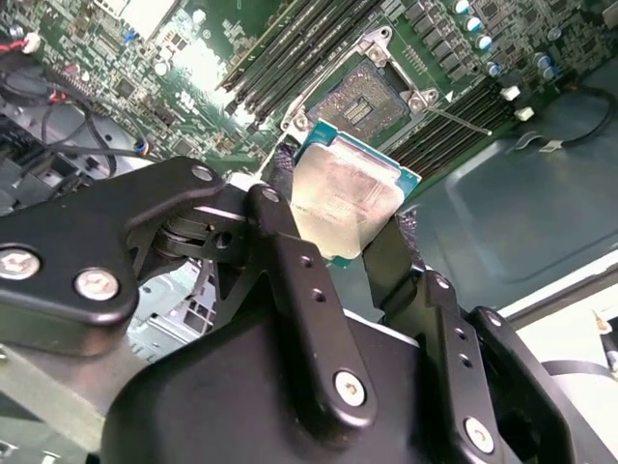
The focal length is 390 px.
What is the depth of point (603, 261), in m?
0.173
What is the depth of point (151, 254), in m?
0.098
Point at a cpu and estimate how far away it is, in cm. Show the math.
Pixel: (345, 199)
Edges: (293, 169), (385, 224)
Span in pixels = √((385 − 293)² + (224 − 169)²) = 107 px
Actual span ≈ 4.2 cm
Depth = focal length × actual span ÷ span in pixels = 390 × 4.2 ÷ 107 = 15.3 cm
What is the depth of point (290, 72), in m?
0.268
